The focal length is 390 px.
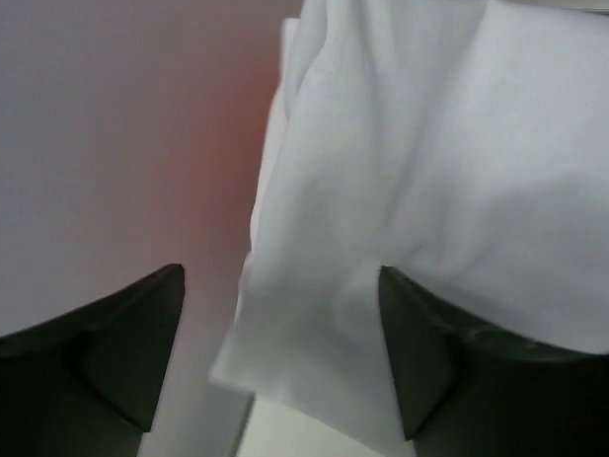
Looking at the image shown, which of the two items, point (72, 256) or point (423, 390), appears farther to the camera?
point (72, 256)

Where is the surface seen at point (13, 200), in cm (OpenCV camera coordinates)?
(-14.3, -1.4, 18.4)

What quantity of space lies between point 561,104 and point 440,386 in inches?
5.22

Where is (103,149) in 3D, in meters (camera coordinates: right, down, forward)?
(-0.110, -0.043, 0.208)

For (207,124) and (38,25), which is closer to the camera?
(38,25)

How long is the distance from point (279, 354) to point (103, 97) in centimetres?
15.9

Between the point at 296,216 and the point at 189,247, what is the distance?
0.488ft

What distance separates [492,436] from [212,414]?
33.1 cm

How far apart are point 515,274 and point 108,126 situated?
21.0 cm

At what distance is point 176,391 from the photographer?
0.312 metres

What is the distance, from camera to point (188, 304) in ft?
0.956

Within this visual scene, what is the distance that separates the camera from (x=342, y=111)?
0.507 feet

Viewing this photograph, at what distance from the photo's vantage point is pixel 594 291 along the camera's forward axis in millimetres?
153

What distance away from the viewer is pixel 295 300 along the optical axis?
0.518 feet

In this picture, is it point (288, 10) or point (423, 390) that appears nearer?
point (423, 390)

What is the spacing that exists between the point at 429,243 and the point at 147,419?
119 mm

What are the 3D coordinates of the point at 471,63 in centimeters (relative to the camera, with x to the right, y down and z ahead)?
(6.8, -6.7, 15.9)

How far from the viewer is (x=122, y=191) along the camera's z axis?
8.86 inches

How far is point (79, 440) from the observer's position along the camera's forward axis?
0.078m

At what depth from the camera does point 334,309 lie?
0.164 m

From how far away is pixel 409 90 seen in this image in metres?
0.158

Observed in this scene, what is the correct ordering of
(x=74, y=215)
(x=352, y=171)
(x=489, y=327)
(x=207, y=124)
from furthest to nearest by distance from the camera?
1. (x=207, y=124)
2. (x=74, y=215)
3. (x=352, y=171)
4. (x=489, y=327)

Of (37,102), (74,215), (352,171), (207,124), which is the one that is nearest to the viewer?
(352,171)
